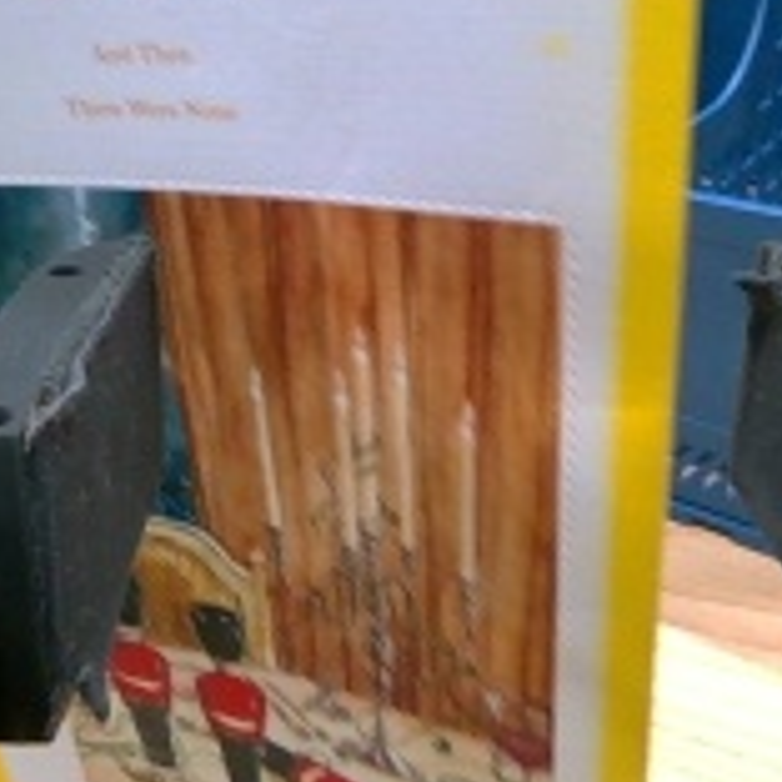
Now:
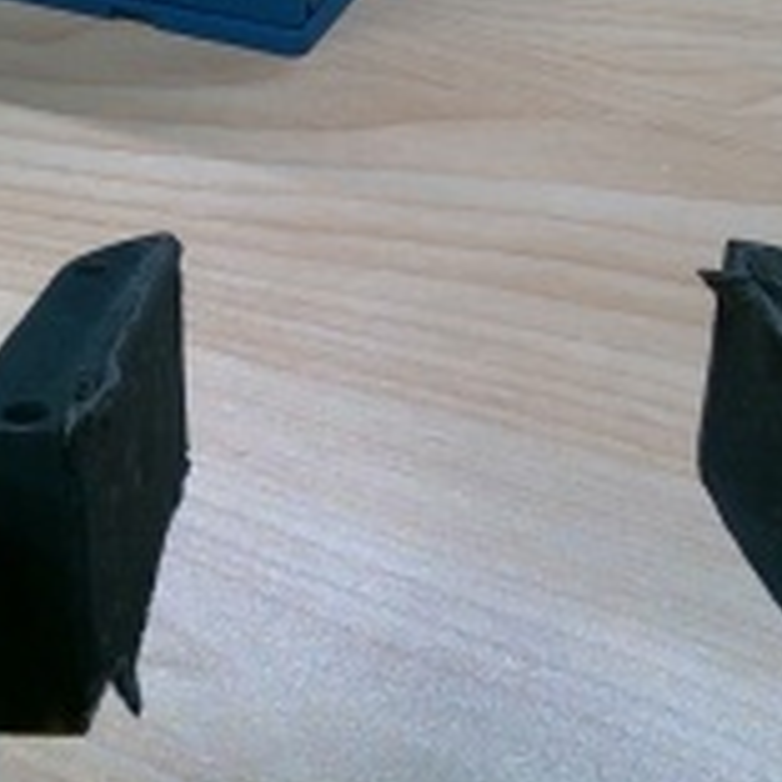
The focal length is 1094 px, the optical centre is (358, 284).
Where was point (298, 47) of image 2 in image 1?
out of view
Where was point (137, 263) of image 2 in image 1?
on the gripper
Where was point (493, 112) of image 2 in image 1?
out of view
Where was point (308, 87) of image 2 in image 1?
out of view
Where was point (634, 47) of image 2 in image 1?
out of view
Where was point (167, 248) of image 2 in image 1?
on the gripper
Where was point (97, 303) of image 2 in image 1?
on the gripper
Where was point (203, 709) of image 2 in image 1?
out of view
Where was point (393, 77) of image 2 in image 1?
out of view
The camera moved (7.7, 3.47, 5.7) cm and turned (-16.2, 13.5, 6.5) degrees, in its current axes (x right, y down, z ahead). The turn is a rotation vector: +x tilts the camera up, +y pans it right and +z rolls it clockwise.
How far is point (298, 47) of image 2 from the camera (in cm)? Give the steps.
Same point in image 1: out of view, so can't triangulate
Depth by eye ≈ 24.3 cm
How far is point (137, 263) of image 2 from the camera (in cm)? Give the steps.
Same point in image 1: it moves with the camera, so can't triangulate
Depth by eye ≈ 9.7 cm
